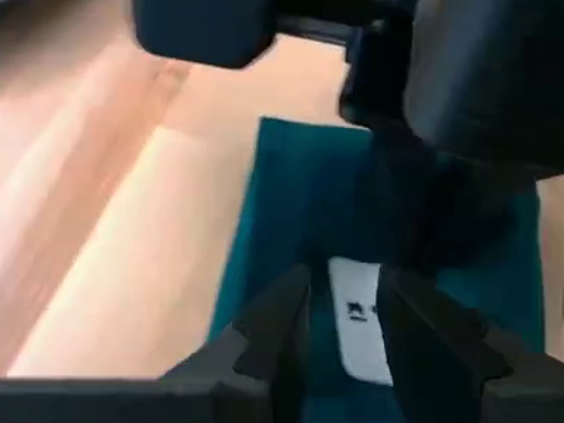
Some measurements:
Q1. What is the distance between the camera and the point at (255,228)? Round it. Use a full sentence.
A1. Looking through the camera, the point at (255,228) is about 17 centimeters away.

Q2. what is distance between the white tag at pixel (356,319) and the point at (182,30)
Round it. Use a full sentence.
A2. The 3D distance between the white tag at pixel (356,319) and the point at (182,30) comes to 10 centimeters.

Q3. Find the difference in distance from the camera, the white tag at pixel (356,319) versus the point at (462,384). Round it. Use a full sentence.
A3. Subtracting the depth of the point at (462,384) from that of the white tag at pixel (356,319) gives 9 centimeters.

Q4. The point at (276,48) is less than 50 centimeters from camera, true?
A4. yes

Q5. What is the depth value of the point at (335,89)? Round it. Use a full sentence.
A5. The estimated depth of the point at (335,89) from the camera is 21 centimeters.

Q6. From this vantage point, how far off is the point at (321,315)? Round it. Use a full sentence.
A6. Judging by eye, the point at (321,315) is 16 centimeters from the camera.

Q7. So how far away from us is the point at (104,318) in this picture? Round it. Use a full sentence.
A7. From where the picture was taken, the point at (104,318) is about 17 centimeters away.

